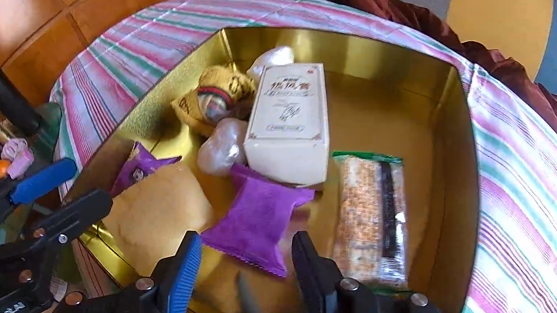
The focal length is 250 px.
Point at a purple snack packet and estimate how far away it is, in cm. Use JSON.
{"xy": [248, 234], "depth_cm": 13.2}
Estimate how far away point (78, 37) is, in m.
0.570
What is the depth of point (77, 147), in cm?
28.5
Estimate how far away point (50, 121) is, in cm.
38.7
